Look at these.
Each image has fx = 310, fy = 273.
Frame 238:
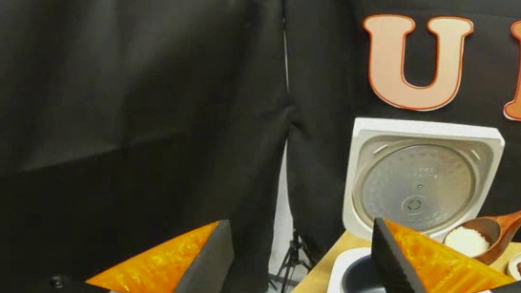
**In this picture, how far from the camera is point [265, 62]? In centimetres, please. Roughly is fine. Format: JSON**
{"estimate_cm": 96}

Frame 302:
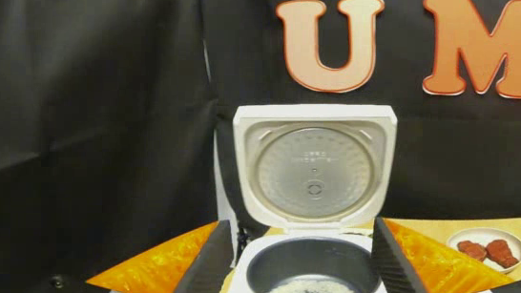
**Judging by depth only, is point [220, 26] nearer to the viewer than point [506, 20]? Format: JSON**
{"estimate": false}

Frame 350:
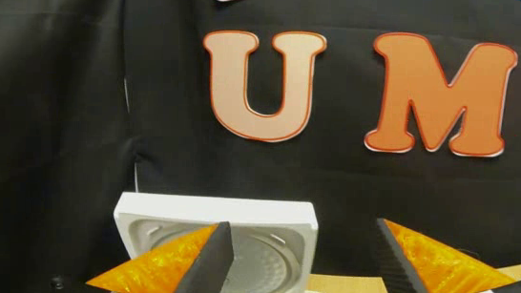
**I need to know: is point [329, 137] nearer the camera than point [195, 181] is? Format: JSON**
{"estimate": true}

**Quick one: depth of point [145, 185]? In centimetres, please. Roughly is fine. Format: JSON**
{"estimate_cm": 101}

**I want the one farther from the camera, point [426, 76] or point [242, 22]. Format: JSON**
{"estimate": "point [242, 22]"}

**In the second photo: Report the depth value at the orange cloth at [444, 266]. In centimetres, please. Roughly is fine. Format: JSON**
{"estimate_cm": 10}

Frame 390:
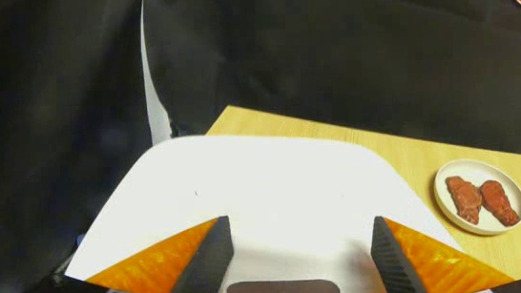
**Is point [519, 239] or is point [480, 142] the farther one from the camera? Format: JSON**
{"estimate": "point [480, 142]"}

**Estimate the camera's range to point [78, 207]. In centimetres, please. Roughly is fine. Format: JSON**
{"estimate_cm": 78}

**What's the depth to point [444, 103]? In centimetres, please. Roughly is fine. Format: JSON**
{"estimate_cm": 65}

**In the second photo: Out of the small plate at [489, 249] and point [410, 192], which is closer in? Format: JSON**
{"estimate": "small plate at [489, 249]"}

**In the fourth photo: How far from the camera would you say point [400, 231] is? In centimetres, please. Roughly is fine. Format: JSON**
{"estimate_cm": 14}

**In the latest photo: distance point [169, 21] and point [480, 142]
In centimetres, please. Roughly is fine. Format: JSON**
{"estimate_cm": 96}

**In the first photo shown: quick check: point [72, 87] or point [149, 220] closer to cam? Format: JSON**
{"estimate": "point [72, 87]"}

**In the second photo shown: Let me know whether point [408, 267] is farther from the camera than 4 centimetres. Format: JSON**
{"estimate": true}

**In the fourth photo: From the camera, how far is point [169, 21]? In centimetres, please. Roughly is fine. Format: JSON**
{"estimate_cm": 78}

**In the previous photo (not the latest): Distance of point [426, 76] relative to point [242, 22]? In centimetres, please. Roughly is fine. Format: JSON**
{"estimate_cm": 50}

